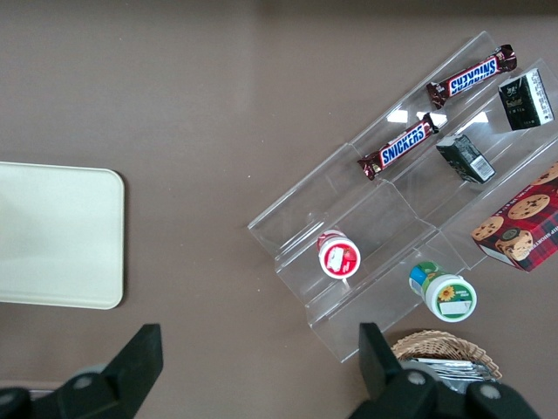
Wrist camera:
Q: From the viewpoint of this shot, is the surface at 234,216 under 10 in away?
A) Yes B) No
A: B) No
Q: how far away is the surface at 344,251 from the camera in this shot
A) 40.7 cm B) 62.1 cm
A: A) 40.7 cm
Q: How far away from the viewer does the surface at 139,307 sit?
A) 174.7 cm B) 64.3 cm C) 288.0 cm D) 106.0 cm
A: B) 64.3 cm
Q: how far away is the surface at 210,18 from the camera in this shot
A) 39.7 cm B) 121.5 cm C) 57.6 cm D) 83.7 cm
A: C) 57.6 cm
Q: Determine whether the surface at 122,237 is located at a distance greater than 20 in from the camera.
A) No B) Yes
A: B) Yes
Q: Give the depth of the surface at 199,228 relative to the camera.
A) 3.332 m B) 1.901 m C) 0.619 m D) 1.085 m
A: C) 0.619 m
